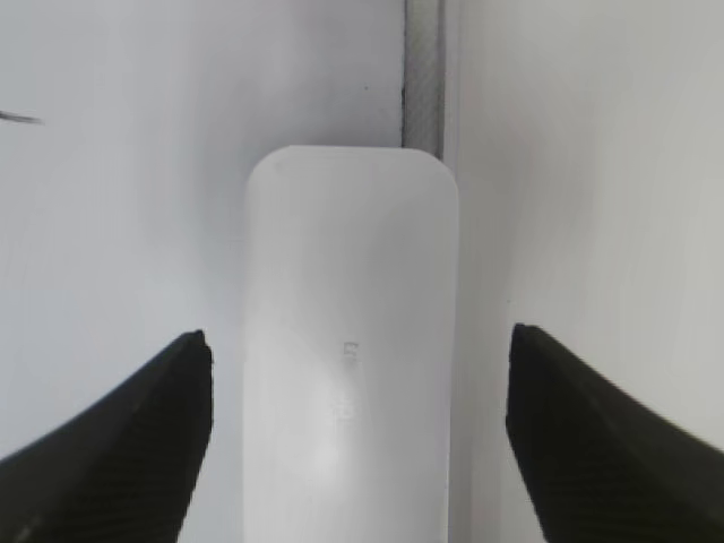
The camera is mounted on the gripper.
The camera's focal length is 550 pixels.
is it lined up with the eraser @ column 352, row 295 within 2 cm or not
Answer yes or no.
Yes.
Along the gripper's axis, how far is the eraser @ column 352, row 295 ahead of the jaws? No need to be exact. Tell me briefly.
Approximately 4 cm.
